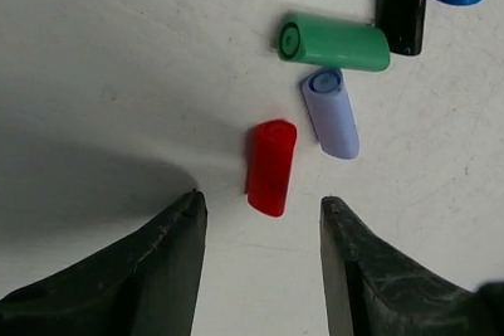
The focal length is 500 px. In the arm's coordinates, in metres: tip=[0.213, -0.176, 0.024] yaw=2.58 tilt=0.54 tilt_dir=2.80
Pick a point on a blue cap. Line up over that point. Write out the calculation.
Blue cap: at (326, 95)
Spot straight below the gripper: (250, 190)
Error right in the picture ~ 0.022 m
Error up in the picture ~ 0.032 m
Picture right, in the arm's axes = (cos(yaw), sin(yaw)) = (cos(2.58), sin(2.58)) = (-0.846, 0.533)
Picture up, in the arm's axes = (-sin(yaw), cos(yaw)) = (-0.533, -0.846)
Move = error right * picture right + error up * picture up = 0.022 * (-0.846, 0.533) + 0.032 * (-0.533, -0.846) = (-0.036, -0.015) m
Target = tip + move = (0.213, -0.176) + (-0.036, -0.015) = (0.177, -0.191) m
Distance to move = sqrt((-0.036)**2 + (-0.015)**2) = 0.039 m
Lined up to begin with (within 0.02 m)? 0.039 >= 0.02, so no
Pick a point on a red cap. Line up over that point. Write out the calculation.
Red cap: at (275, 137)
Spot straight below the gripper: (250, 190)
Error right in the picture ~ 0.008 m
Error up in the picture ~ 0.019 m
Picture right, in the arm's axes = (cos(yaw), sin(yaw)) = (cos(2.58), sin(2.58)) = (-0.846, 0.533)
Picture up, in the arm's axes = (-sin(yaw), cos(yaw)) = (-0.533, -0.846)
Move = error right * picture right + error up * picture up = 0.008 * (-0.846, 0.533) + 0.019 * (-0.533, -0.846) = (-0.017, -0.012) m
Target = tip + move = (0.213, -0.176) + (-0.017, -0.012) = (0.196, -0.188) m
Distance to move = sqrt((-0.017)**2 + (-0.012)**2) = 0.021 m
Lined up to begin with (within 0.02 m)? 0.021 >= 0.02, so no
